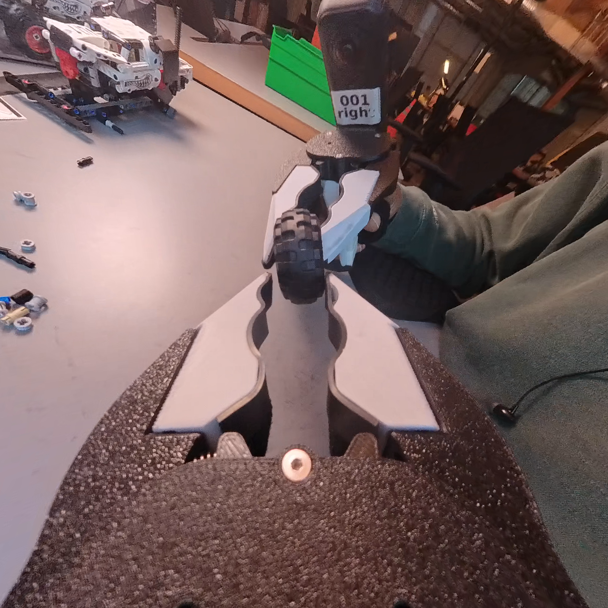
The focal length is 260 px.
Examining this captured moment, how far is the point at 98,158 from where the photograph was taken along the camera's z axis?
10.72 inches

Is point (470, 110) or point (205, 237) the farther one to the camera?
point (470, 110)

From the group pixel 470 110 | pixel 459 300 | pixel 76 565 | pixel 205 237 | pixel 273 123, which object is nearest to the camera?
pixel 76 565

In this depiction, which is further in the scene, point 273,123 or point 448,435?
point 273,123

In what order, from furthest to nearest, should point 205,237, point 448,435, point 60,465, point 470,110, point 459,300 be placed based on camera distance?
point 470,110 → point 459,300 → point 205,237 → point 60,465 → point 448,435

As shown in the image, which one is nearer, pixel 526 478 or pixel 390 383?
pixel 390 383

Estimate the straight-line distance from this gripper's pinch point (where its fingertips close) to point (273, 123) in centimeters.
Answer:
58.3

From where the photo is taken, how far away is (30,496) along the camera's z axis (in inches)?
4.58

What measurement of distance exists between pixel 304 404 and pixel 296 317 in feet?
0.274

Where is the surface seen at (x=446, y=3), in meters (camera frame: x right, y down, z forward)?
(2.291, -4.817, 4.087)

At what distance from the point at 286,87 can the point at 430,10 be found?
5898 millimetres

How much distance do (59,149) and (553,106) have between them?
7.179 m

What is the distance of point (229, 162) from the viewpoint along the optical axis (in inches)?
15.23

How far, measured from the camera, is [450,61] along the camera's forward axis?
4.448 m

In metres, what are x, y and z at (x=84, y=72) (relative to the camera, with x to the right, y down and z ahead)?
(-0.241, -0.254, 0.279)

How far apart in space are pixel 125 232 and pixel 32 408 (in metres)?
0.153

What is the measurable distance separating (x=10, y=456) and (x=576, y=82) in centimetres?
743.7

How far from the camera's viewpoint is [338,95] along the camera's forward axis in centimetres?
20.8

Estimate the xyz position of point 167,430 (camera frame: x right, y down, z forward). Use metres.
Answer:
(-0.033, 0.031, 0.062)

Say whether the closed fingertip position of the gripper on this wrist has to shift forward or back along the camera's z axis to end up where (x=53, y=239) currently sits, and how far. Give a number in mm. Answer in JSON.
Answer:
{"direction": "forward", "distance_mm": 44}

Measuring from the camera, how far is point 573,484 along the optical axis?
0.543 ft

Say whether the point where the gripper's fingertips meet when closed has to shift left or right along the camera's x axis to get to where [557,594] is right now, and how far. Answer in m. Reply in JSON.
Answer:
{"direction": "right", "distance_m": 0.040}

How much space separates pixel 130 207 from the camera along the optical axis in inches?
9.81

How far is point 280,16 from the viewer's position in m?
2.369

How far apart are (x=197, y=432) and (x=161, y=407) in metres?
0.013

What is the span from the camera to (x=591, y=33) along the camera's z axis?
400.7 centimetres

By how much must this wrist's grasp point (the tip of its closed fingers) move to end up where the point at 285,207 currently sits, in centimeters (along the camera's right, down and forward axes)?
(-1.4, -5.5, 3.1)
